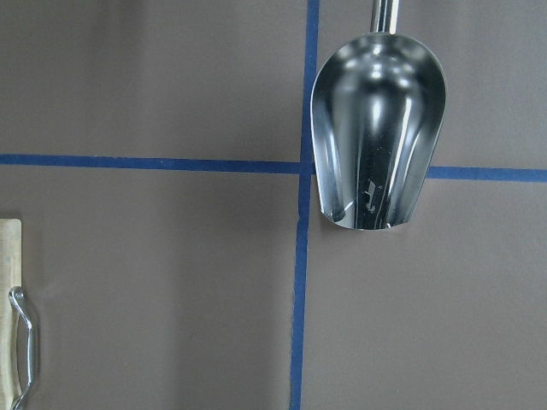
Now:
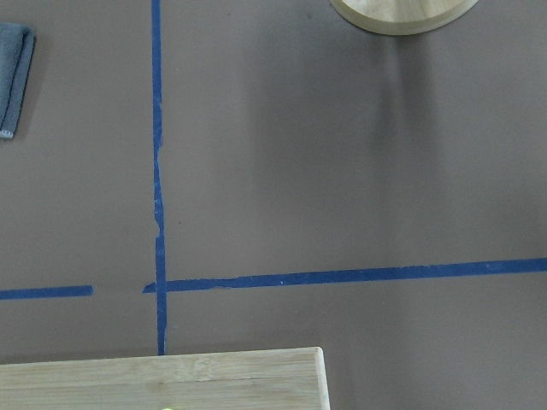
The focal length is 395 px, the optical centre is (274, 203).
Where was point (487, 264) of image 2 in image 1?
[162, 160]
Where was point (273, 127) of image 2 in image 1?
[4, 13]
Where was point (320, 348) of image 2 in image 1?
[15, 219]
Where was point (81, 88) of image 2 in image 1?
out of view
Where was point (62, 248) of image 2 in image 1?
out of view
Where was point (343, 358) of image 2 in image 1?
[36, 230]
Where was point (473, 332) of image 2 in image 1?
[142, 217]
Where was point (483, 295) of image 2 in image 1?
[154, 186]
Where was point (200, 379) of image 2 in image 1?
out of view
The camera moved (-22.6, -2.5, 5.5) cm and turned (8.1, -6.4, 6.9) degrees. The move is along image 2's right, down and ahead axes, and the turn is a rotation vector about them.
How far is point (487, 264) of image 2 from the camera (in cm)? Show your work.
Match in image 1: (162, 160)
Lens distortion: small
Corrected for the turn = (162, 160) rotated by (-8.1, 6.4, -6.9) degrees = (208, 227)
Parallax in x = 208 − 487 = -279 px
Pixels from centre = 208 − 274 = -66 px
Depth = (focal length × move right − pixels from centre × move ahead) ÷ parallax = (395 × (-22.6) − (-66) × 5.5) ÷ (-279) = (-8927 − (-363)) ÷ (-279) = -8564 ÷ (-279) = 30.7 cm
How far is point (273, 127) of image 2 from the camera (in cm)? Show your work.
Match in image 1: (4, 13)
Lens distortion: small
Corrected for the turn = (4, 13) rotated by (-8.1, 6.4, -6.9) degrees = (60, 114)
Parallax in x = 60 − 273 = -213 px
Pixels from centre = 60 − 274 = -214 px
Depth = (focal length × move right − pixels from centre × move ahead) ÷ parallax = (395 × (-22.6) − (-214) × 5.5) ÷ (-213) = (-8927 − (-1177)) ÷ (-213) = -7750 ÷ (-213) = 36.4 cm
